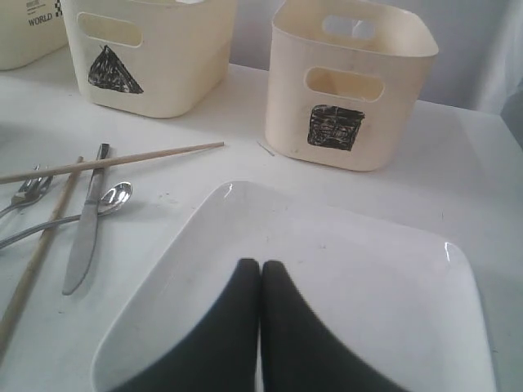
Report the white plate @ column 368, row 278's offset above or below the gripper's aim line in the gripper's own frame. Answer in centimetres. Down: 12.4 cm
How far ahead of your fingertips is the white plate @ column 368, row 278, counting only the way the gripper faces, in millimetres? 188 mm
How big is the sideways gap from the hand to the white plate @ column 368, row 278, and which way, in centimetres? Right: 9.1 cm
